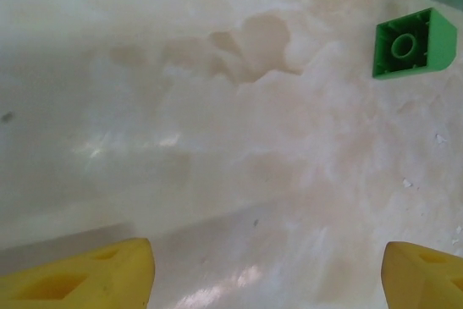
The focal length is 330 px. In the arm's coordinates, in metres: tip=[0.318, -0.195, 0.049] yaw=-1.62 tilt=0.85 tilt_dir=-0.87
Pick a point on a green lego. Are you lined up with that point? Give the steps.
Green lego: pixel (416, 43)
Where the gripper would land if lowered vertically: (207, 236)
Gap right in the picture ≈ 0.102 m
Gap up in the picture ≈ 0.087 m
Picture right, in the arm's axes = (cos(yaw), sin(yaw)) = (cos(-1.62), sin(-1.62)) = (-0.049, -0.999)
Picture up, in the arm's axes = (-sin(yaw), cos(yaw)) = (0.999, -0.049)
Move = gap right · picture right + gap up · picture up = 0.102 · (-0.049, -0.999) + 0.087 · (0.999, -0.049) = (0.082, -0.106) m
Goal = tip + move = (0.318, -0.195) + (0.082, -0.106) = (0.400, -0.301) m
Length of the move = √(0.082² + (-0.106)²) = 0.134 m
Lined up (within 0.02 m)? 0.134 ≥ 0.02, so no
